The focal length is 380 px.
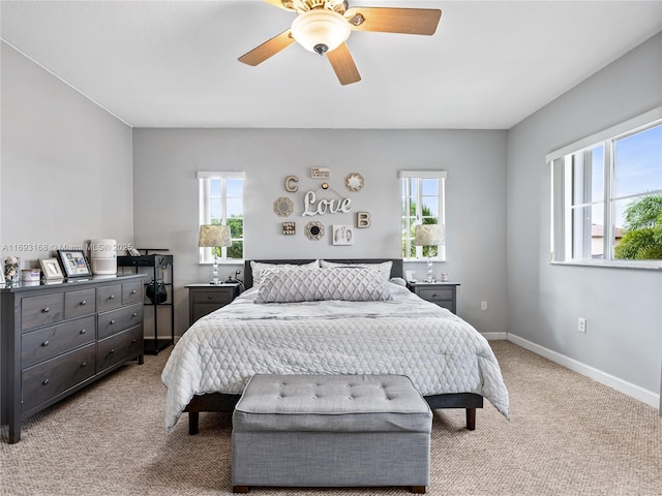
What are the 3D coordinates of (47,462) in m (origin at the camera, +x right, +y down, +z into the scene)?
(-1.48, 1.12, 1.96)

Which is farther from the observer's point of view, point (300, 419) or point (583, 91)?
point (583, 91)

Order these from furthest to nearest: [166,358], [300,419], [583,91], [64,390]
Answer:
[166,358] > [583,91] > [64,390] > [300,419]

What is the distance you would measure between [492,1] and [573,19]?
23.7 inches

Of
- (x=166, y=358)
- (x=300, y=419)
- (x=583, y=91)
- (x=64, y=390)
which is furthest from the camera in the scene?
(x=166, y=358)

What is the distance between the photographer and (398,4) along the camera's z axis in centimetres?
230

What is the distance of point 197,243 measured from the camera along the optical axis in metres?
4.49

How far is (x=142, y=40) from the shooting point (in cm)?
261

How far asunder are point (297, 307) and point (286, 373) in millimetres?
803

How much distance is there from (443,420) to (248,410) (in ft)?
4.54

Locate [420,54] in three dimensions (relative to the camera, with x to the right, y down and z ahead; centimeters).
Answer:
(67, -144, 280)

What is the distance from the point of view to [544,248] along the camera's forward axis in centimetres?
390

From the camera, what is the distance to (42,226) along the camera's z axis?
9.87 ft

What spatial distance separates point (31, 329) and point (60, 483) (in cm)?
99

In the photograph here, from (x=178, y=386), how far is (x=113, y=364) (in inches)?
61.5

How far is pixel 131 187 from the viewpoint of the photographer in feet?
14.6

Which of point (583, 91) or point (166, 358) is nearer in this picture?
point (583, 91)

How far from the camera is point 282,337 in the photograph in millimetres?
2229

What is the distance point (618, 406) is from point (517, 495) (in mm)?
1495

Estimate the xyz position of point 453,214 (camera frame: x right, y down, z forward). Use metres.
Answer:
(1.49, -0.41, 4.58)

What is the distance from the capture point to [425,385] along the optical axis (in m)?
2.16

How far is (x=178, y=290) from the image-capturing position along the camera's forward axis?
4473 millimetres
